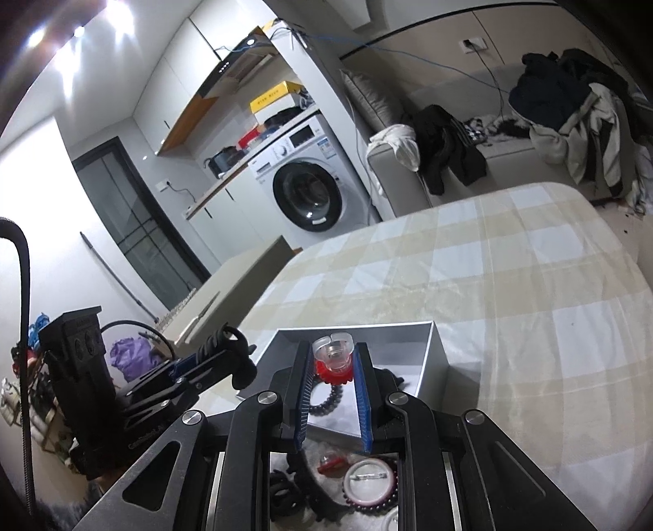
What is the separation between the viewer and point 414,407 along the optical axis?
72 mm

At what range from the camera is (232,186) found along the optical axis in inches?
66.32

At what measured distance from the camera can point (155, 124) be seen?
1.565m

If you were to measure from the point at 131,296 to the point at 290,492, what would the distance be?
1.564m

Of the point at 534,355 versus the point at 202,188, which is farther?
the point at 202,188

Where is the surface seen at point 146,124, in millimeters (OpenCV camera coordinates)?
(-1863, -1580, 1583)

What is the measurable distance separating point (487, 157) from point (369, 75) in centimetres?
79.9

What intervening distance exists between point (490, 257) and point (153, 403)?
381mm

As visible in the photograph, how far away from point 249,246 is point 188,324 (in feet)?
5.268

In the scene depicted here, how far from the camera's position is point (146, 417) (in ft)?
0.352

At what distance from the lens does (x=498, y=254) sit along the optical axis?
0.899 feet

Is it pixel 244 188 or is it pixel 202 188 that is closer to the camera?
pixel 244 188

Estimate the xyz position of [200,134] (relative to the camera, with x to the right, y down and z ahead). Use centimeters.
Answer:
(-135.1, -151.3, 195.3)

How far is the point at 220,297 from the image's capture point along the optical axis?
0.584 metres

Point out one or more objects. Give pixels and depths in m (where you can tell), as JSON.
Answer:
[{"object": "red-and-clear ring", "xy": [333, 360]}, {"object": "round badge", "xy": [369, 482], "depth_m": 0.147}]

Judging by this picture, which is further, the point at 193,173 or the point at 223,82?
the point at 193,173

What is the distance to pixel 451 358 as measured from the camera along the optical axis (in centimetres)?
21.1

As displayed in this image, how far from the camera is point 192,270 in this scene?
217.9 centimetres
